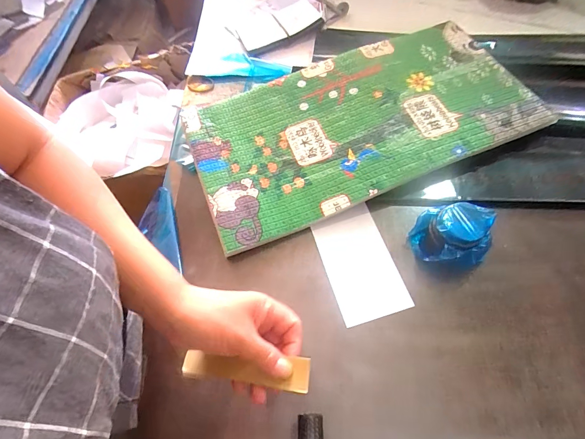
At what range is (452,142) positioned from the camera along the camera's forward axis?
45.1 cm

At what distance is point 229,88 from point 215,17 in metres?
0.616

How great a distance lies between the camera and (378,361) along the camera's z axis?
0.358 meters

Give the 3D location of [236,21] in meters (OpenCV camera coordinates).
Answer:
(-0.155, -0.548, 0.939)

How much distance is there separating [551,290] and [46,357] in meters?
0.467

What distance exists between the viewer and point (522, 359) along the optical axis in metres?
0.350

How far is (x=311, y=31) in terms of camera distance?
2.205ft

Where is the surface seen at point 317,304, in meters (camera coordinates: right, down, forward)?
(0.029, 0.098, 0.388)

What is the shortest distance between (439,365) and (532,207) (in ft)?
0.789

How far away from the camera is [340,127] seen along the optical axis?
49.6 cm

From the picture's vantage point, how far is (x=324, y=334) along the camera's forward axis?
0.371m

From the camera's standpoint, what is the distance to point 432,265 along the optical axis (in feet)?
1.324

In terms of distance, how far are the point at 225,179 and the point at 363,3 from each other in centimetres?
66.9

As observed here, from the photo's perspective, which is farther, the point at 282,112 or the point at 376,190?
the point at 282,112

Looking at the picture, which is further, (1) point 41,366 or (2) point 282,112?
(2) point 282,112

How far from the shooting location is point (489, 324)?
36.9 centimetres

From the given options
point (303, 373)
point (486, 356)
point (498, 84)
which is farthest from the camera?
point (498, 84)

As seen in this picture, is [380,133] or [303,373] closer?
[303,373]

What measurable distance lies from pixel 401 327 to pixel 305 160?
25.0 cm

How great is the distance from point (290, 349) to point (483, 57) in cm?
52.2

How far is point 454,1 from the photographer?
2.309 feet

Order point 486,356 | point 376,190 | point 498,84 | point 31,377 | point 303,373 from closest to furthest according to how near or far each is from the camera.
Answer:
point 31,377 < point 303,373 < point 486,356 < point 376,190 < point 498,84

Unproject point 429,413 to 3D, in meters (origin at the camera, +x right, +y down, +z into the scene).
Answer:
(0.134, 0.189, 0.330)
